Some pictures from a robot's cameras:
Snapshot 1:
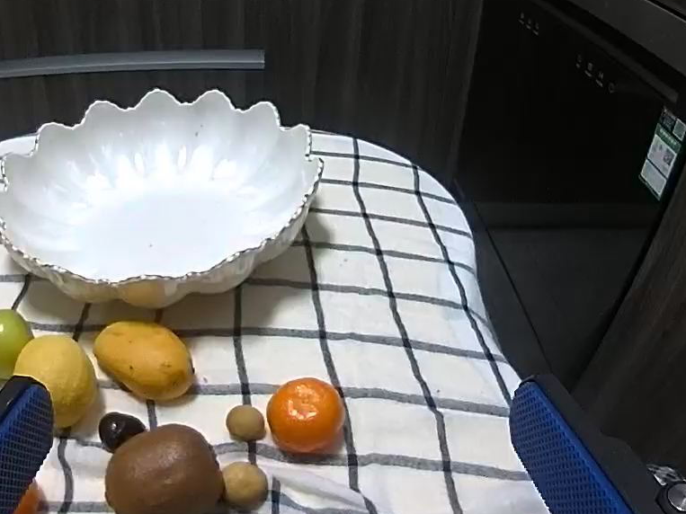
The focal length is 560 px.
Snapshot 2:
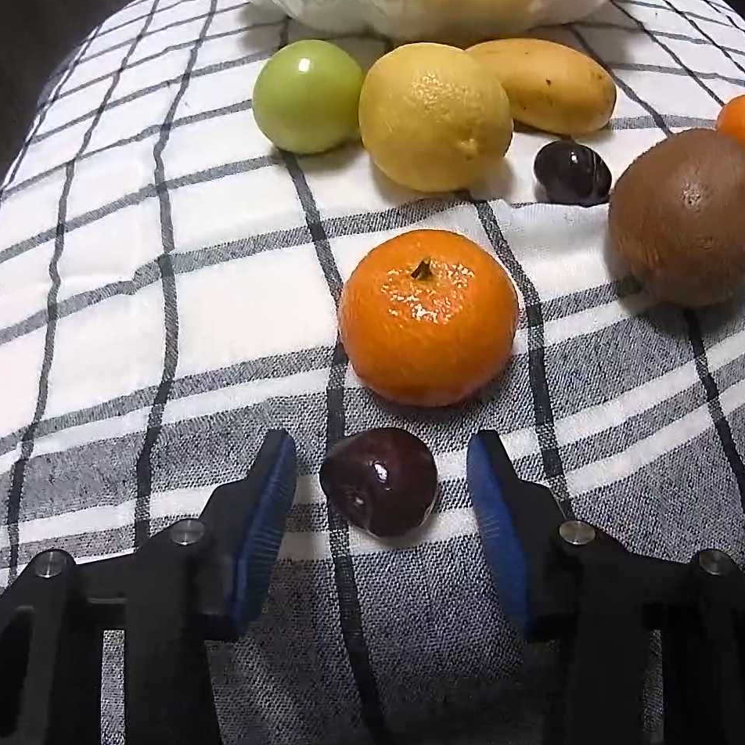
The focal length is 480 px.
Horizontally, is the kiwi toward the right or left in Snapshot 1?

Left.

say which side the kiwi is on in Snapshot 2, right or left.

Right.

